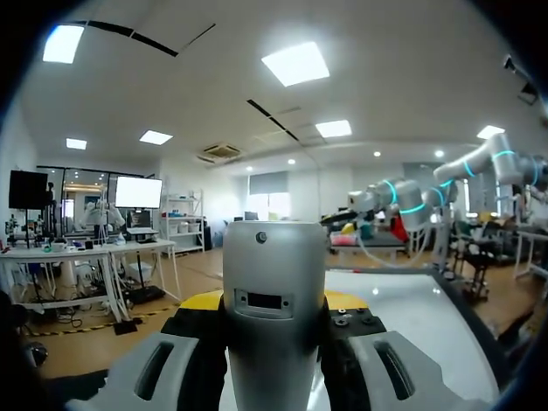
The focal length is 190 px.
In the depth comparison of the probe @ (274, 259) and pixel (187, 176), the closer one is the probe @ (274, 259).
In the depth comparison of pixel (321, 256) and pixel (361, 68), the closer one is pixel (321, 256).
In the depth comparison of pixel (256, 263) and pixel (378, 171), the closer one is pixel (256, 263).
In the depth comparison of pixel (195, 175) and pixel (209, 94), the closer one is pixel (209, 94).
